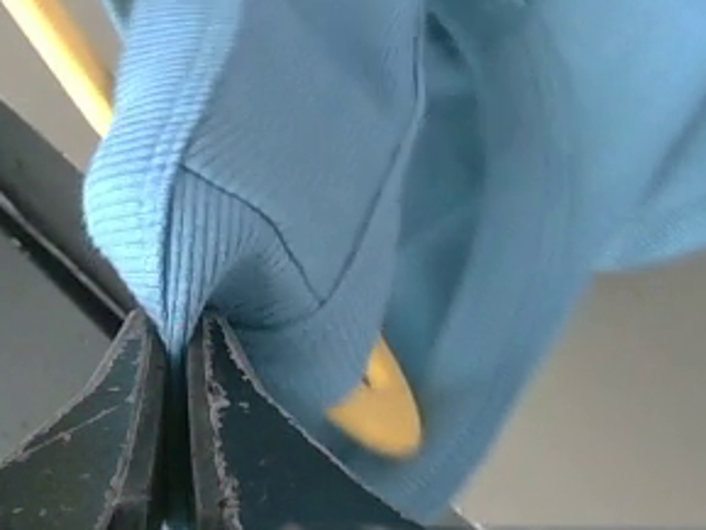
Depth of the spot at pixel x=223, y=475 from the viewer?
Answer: 0.085 m
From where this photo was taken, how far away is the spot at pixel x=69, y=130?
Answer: 0.346 m
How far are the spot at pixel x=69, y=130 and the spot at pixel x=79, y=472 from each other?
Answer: 0.283 m
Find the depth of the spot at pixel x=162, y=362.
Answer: 0.117 m
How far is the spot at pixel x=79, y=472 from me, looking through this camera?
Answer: 0.084 m
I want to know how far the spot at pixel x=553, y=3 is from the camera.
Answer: 0.242 m
